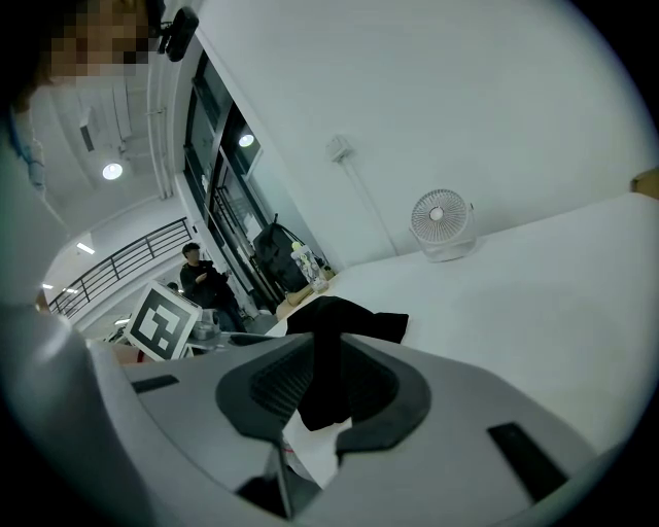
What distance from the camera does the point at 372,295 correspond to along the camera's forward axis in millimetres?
425

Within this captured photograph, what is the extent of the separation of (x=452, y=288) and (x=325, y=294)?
45.1 centimetres

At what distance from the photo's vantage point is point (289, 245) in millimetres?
836

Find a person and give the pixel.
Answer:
(196,271)

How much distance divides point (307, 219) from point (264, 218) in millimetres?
1071

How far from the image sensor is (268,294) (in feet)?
9.31

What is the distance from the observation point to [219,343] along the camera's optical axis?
0.13 m

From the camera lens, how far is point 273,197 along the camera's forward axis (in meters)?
1.50

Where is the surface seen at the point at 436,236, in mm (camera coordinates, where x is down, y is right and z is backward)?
(-57, 267, -328)

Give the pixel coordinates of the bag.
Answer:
(350,319)

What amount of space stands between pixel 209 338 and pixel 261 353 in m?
0.10

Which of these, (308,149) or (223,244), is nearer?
(308,149)

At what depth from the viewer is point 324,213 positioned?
76.7cm

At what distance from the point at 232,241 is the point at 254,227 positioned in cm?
120.0

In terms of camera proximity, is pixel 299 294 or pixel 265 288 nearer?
pixel 299 294

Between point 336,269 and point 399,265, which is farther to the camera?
point 336,269

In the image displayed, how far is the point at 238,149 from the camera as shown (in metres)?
1.57

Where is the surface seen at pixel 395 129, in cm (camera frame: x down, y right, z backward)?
(-44.5, 23.9, -41.0)

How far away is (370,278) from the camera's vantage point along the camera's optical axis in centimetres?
54.5
